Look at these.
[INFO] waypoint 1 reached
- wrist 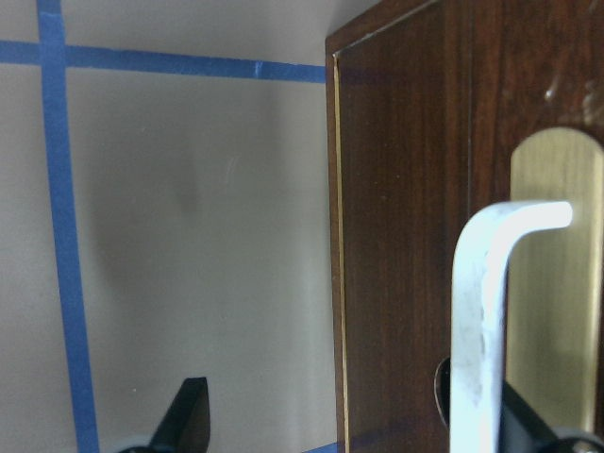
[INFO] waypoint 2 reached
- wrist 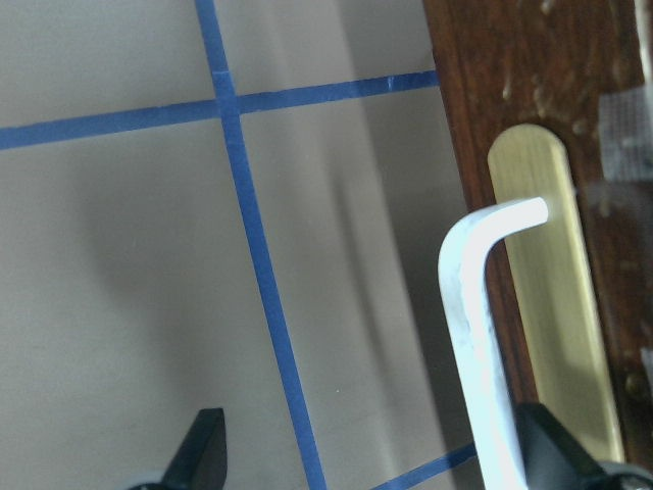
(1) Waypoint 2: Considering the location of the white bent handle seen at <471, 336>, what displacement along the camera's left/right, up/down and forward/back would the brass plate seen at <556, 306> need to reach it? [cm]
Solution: left: 3.1 centimeters / down: 0.7 centimeters / back: 1.3 centimeters
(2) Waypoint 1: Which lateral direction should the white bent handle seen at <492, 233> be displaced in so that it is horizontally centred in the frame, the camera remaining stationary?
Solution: left
